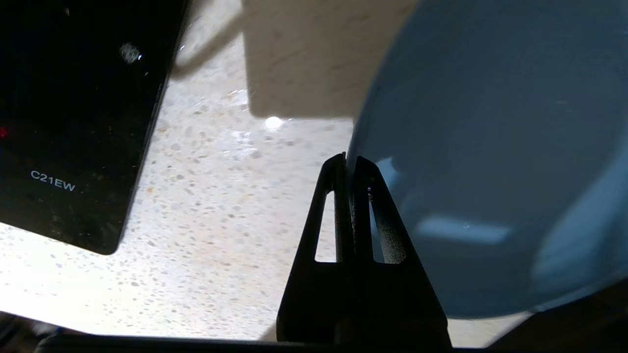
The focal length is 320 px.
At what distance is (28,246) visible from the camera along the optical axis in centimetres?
19.8

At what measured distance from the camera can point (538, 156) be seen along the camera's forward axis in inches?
6.55

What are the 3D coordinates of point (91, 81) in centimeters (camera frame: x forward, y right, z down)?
(14.3, -10.1, -4.4)

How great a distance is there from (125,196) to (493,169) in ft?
0.655

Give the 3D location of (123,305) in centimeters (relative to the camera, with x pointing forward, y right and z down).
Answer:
(22.8, -13.9, 9.1)

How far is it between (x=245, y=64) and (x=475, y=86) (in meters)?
0.106

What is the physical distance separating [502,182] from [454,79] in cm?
6.8

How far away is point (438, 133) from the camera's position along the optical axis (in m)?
0.154

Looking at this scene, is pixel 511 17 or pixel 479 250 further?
pixel 479 250

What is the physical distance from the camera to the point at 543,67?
0.468ft

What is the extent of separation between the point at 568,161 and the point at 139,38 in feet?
0.715

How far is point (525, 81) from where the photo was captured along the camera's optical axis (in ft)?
0.478

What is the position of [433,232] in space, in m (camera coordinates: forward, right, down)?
(0.181, 0.067, 0.030)

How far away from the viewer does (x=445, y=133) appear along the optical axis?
0.508 ft

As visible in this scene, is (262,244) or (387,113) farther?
(262,244)

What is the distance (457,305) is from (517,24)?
0.477 ft

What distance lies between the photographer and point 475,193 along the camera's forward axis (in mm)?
174

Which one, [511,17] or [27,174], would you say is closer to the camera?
[511,17]

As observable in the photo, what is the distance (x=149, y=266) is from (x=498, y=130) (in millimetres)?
223

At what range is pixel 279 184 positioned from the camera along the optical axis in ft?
0.589

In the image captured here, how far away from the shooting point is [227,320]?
24.0 cm
